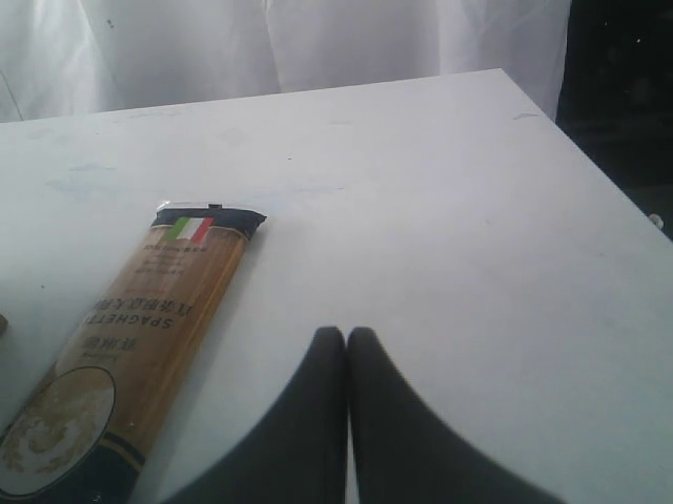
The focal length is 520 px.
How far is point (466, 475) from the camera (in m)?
0.06
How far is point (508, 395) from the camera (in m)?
0.30
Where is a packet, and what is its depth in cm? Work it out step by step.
Position in the image: (148, 336)
Edge pixels: (76, 332), (181, 383)
Size in the image = √((181 − 76)² + (383 − 332)²) = 117 px
Actual size ≈ 7.5 cm
Distance from the camera = focal length × actual size ÷ size in the image = 520 × 7.5 ÷ 117 = 33.3 cm
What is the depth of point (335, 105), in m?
0.66
